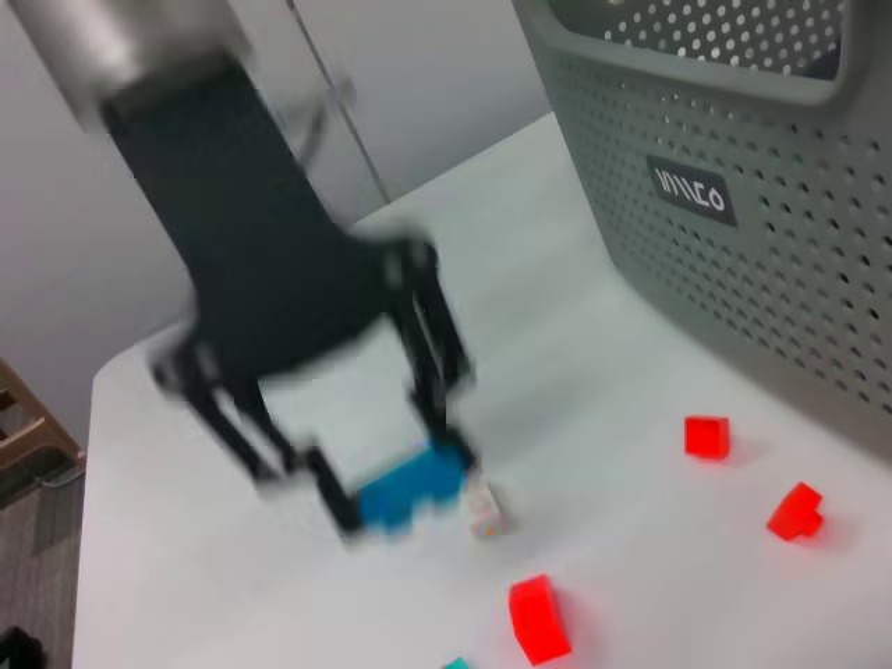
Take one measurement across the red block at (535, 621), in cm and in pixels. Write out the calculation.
Physical span ≈ 1.7 cm
Opposite edges: (514, 628), (558, 614)
Span in the image = √((558 − 514)² + (628 − 614)²) = 46 px
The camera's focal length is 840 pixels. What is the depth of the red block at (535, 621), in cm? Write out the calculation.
Depth = focal length × physical span / span in the image = 840 × 1.7 / 46 = 31.0 cm
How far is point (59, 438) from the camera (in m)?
2.112
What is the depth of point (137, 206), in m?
0.757
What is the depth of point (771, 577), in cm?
30.3
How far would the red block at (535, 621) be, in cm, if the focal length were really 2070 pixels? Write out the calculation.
Depth = focal length × physical span / span in the image = 2070 × 1.7 / 46 = 76.5 cm
